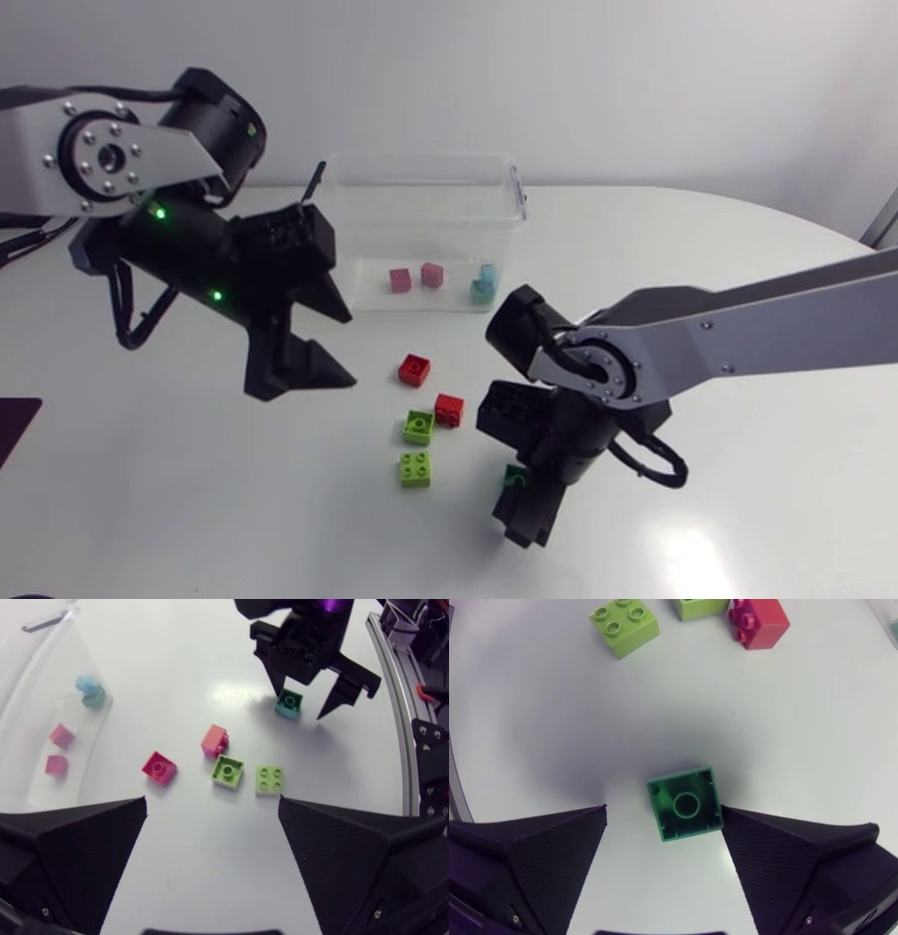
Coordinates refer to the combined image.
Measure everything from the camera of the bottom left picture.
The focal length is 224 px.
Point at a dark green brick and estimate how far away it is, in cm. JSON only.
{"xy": [290, 704], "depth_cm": 29.2}
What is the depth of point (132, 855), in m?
0.252
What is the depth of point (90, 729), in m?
0.302
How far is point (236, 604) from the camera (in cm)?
14.9
